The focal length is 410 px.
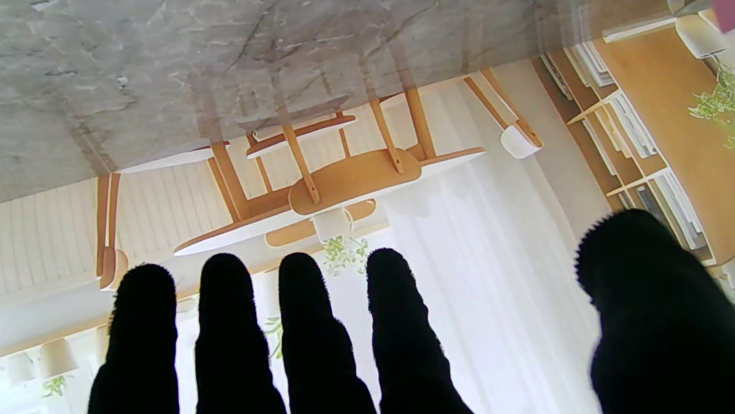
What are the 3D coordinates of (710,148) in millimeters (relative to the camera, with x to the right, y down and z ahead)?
(490, -85, 593)

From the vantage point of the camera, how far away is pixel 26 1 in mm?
163

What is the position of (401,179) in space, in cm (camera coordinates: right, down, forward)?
(4.4, -3.6, 53.5)

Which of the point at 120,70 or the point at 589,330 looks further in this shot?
the point at 589,330

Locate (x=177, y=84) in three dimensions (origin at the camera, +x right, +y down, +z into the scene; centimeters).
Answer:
(-14.4, -9.2, 29.8)

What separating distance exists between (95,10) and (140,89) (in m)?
0.11

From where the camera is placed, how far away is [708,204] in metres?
0.57

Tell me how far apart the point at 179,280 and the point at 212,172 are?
0.14 m

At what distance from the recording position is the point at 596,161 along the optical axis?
569 millimetres

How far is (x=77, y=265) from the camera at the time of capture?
0.46 metres

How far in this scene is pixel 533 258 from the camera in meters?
0.53

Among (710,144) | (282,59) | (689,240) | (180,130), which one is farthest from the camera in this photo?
(710,144)

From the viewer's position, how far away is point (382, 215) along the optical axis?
1.718 ft

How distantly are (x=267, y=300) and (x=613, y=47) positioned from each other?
0.63m

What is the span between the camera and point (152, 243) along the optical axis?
49.0 centimetres

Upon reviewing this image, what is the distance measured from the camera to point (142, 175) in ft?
1.65

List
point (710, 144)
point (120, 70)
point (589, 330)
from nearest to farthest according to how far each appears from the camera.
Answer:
point (120, 70) < point (589, 330) < point (710, 144)

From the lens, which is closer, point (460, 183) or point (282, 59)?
point (282, 59)

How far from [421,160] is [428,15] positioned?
241mm

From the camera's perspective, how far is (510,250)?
0.53 m

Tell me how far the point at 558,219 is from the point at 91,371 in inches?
23.41

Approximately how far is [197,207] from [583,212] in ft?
1.65

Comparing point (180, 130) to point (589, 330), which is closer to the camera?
point (180, 130)
